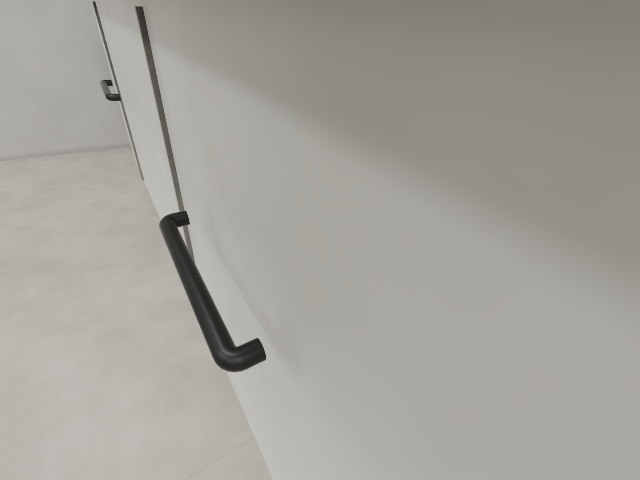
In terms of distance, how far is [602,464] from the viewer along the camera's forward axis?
3.57 inches

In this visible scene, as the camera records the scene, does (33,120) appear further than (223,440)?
Yes

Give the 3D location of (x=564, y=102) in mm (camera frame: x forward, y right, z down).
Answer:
(76, 60, -34)

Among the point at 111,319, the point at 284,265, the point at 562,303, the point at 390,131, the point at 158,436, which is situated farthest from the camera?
the point at 111,319

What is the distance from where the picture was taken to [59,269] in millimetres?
1209

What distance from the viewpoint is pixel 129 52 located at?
74.3cm

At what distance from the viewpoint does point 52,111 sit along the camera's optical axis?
1.96m

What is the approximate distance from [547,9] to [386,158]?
2.60 inches

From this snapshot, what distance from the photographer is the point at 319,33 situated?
0.14m

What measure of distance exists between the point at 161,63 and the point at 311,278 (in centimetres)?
44.7

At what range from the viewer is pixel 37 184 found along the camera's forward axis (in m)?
1.74

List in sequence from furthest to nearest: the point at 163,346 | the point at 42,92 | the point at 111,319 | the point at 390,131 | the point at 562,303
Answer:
the point at 42,92, the point at 111,319, the point at 163,346, the point at 390,131, the point at 562,303

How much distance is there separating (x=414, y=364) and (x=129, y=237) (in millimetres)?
1561

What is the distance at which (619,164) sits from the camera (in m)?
0.07

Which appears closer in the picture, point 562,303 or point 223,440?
point 562,303

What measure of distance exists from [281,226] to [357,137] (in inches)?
4.70

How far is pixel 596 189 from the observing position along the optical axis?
0.246ft

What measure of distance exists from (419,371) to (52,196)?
2.13 m

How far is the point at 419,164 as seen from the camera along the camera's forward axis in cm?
11.7

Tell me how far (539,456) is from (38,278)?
1.56m

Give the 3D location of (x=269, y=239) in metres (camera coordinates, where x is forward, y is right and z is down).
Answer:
(0.276, -0.045, 0.000)

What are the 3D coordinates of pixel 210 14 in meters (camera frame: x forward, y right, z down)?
(0.251, -0.090, -0.185)
